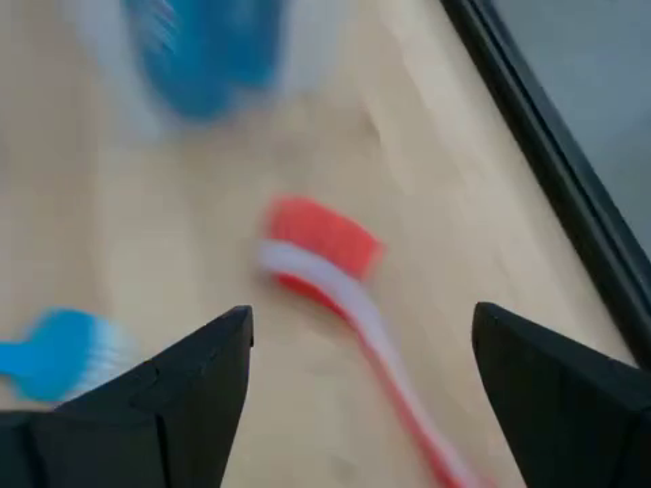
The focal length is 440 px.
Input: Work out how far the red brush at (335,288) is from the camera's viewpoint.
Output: 0.247 meters
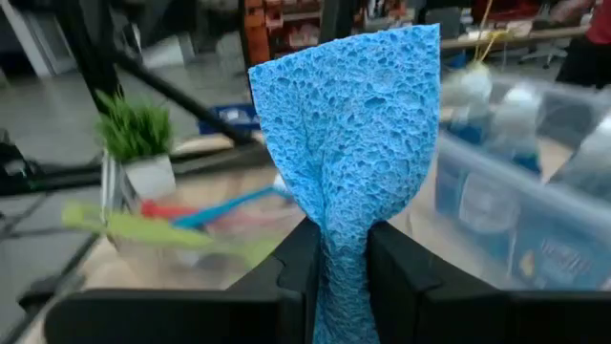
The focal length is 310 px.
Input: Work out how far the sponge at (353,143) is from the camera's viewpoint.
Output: 0.090 meters
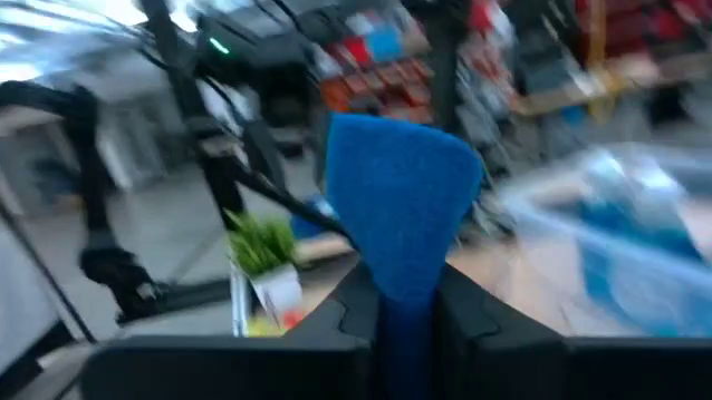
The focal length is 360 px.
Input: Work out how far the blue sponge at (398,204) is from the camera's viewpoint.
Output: 0.076 meters
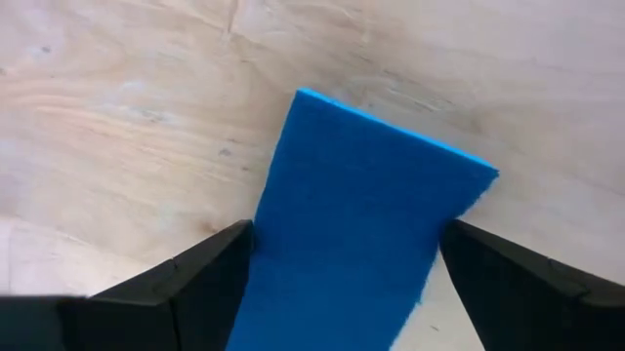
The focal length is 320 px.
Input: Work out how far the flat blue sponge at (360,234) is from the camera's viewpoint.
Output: 0.107 meters
